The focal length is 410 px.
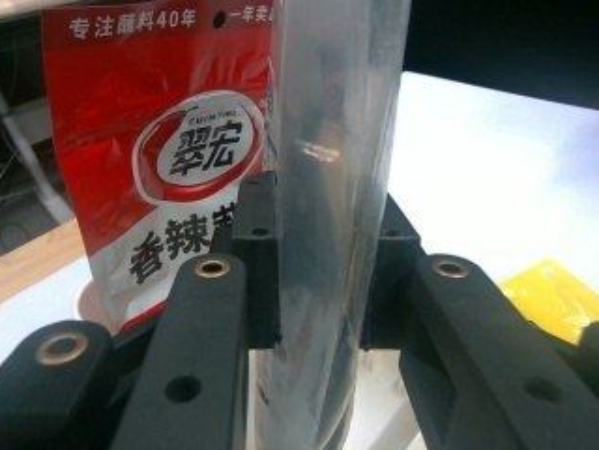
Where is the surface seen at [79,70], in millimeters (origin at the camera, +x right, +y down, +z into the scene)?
(-79, -56, 143)

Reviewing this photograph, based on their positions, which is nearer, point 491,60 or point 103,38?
point 103,38

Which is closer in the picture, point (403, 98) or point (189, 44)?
point (189, 44)

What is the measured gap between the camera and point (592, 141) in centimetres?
48.7

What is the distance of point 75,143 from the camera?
0.509ft

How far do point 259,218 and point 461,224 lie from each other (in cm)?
33.3

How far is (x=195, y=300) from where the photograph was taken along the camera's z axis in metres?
0.07

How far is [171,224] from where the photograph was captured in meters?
0.22

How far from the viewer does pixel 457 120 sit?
542mm

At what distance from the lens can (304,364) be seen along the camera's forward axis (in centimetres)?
9.1

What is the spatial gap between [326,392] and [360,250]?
0.122ft

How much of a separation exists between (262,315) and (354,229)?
0.03 metres

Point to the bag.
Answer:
(337, 141)

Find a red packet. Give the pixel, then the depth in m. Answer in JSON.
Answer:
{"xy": [156, 132], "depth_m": 0.185}

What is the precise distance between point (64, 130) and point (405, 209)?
318mm

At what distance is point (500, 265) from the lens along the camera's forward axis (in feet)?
1.12

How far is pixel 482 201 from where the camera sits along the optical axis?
407 millimetres

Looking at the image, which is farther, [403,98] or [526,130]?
[403,98]

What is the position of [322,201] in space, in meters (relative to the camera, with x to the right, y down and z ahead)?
(0.004, -0.004, 0.076)
